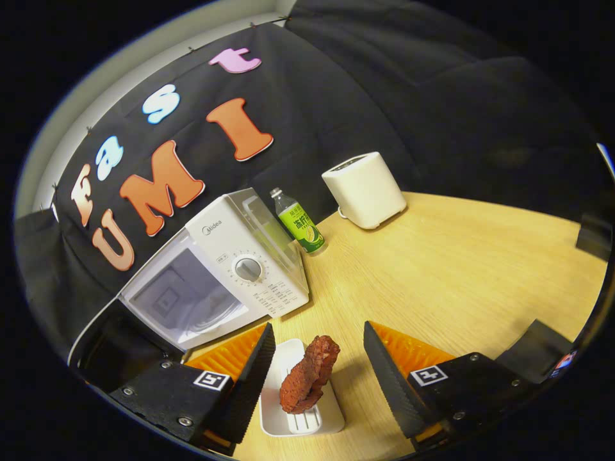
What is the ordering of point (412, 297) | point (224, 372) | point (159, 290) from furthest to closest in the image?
point (159, 290) → point (412, 297) → point (224, 372)

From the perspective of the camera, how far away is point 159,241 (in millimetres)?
727

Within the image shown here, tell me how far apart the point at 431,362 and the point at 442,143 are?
2.611ft

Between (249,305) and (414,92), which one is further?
(414,92)

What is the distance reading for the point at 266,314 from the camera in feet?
1.175

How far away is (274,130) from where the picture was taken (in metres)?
0.671

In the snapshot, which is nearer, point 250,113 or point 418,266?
point 418,266

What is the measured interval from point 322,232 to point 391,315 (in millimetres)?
419

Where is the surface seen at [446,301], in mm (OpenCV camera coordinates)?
(155, 90, 176)

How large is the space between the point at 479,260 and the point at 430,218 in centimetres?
16.6

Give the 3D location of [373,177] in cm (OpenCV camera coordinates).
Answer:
(13.0, -11.9, 37.6)

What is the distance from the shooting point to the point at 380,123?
2.241 feet

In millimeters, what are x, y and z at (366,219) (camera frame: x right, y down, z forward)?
(124, -26, 420)

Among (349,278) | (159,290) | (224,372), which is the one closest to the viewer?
(224,372)

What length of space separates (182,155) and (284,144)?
0.409 m

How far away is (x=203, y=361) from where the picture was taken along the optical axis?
76mm

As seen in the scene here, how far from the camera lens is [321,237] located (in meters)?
0.500

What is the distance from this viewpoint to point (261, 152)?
2.261 ft

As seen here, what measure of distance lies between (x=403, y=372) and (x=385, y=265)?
0.842 feet

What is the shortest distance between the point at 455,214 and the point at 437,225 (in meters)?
0.043

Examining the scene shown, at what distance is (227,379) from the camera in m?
0.060

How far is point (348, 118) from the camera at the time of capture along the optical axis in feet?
2.207

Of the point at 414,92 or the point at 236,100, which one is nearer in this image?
the point at 414,92
